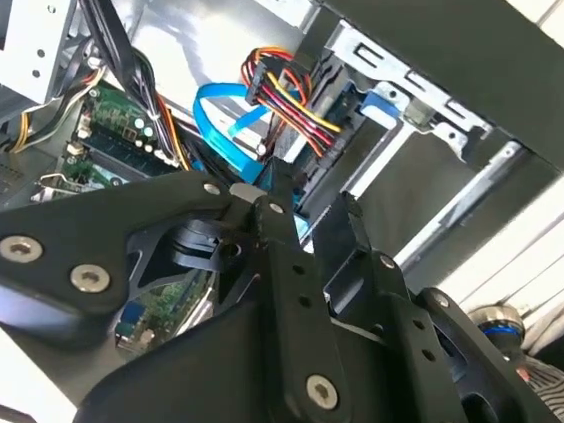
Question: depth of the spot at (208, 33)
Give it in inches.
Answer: about 12.6 inches

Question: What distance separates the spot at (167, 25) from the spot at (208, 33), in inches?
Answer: about 1.3 inches

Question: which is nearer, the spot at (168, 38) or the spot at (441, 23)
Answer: the spot at (441, 23)

